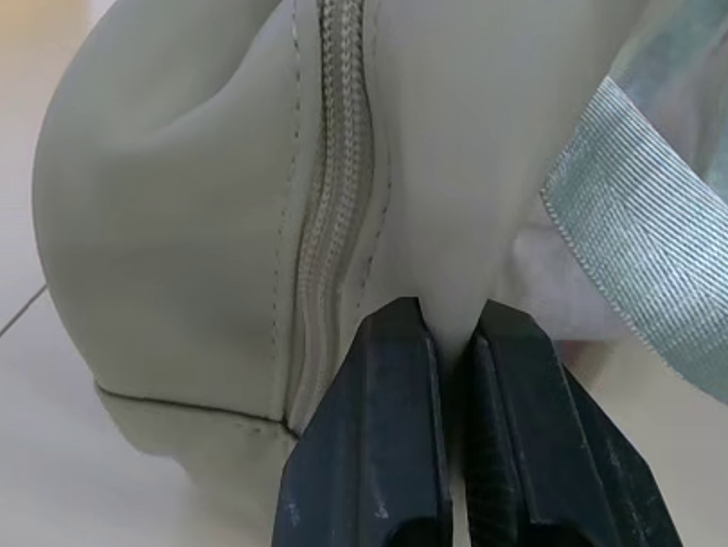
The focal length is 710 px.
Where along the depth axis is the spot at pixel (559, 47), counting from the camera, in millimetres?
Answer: 84 mm from the camera.
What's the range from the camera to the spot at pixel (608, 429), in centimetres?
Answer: It's about 6.9 cm away.
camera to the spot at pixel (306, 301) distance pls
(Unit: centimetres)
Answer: Looks like 11.1 cm.
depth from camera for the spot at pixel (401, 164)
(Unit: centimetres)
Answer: Estimated at 8.9 cm.
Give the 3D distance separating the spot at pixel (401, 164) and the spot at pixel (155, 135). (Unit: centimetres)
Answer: approx 3.9 cm
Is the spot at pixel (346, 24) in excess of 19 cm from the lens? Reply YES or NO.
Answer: NO
